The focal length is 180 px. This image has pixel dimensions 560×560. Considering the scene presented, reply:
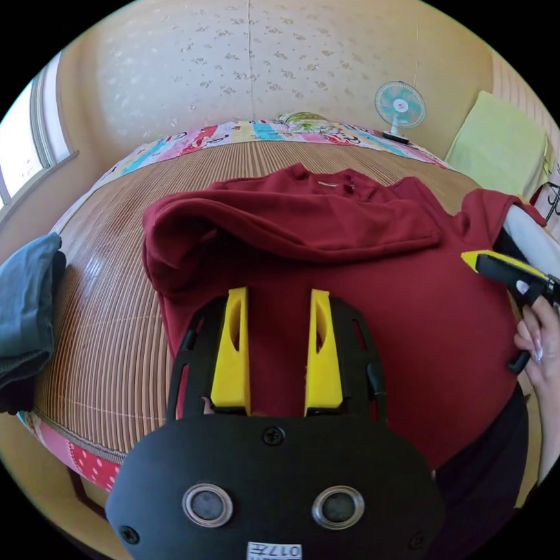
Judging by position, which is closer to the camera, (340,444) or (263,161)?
(340,444)

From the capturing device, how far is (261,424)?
1.78 inches

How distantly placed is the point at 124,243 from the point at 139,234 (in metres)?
0.033

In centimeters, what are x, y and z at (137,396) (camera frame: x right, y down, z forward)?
(-14.1, 11.0, 12.1)

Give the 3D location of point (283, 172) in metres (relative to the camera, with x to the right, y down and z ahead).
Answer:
(0.008, -0.220, 0.337)

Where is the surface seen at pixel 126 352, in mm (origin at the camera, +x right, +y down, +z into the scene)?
(-171, 77, 147)

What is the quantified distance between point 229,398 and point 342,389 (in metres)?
0.045

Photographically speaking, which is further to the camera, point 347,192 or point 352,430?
point 347,192

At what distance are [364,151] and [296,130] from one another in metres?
0.506

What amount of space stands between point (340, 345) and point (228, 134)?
3.813 ft

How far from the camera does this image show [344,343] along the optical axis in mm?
82

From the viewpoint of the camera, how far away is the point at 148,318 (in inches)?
6.85

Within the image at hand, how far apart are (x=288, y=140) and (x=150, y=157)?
29.58 inches

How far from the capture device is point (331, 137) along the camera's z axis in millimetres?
793

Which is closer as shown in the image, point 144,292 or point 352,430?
point 352,430

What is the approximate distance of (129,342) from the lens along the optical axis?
155 mm

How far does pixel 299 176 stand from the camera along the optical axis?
0.341m

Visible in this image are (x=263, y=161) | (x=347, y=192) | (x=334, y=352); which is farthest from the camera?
(x=263, y=161)

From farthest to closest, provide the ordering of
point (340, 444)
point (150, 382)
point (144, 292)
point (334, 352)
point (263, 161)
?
point (263, 161) → point (144, 292) → point (150, 382) → point (334, 352) → point (340, 444)

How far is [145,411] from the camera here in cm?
11.3

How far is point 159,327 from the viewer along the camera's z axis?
0.168m

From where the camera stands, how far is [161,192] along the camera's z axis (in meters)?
0.378

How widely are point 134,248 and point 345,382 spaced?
35.0 centimetres
